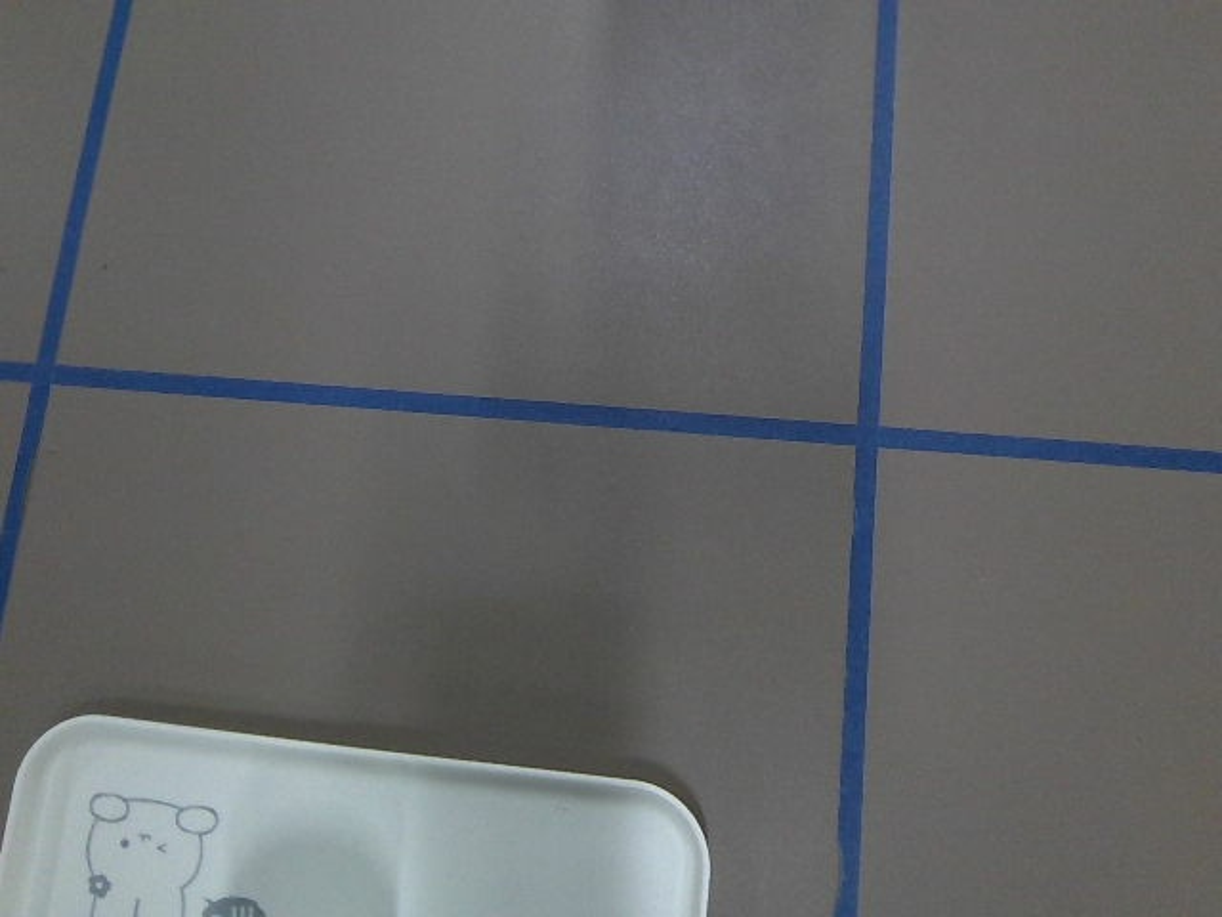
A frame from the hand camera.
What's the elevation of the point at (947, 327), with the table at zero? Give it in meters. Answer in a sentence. The point at (947, 327) is 0.000m above the table.
